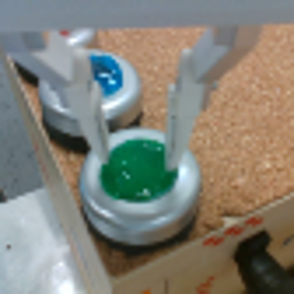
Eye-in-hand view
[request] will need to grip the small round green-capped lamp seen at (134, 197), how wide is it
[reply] roughly 0.06 m
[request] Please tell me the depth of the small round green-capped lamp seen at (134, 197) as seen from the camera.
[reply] roughly 0.18 m
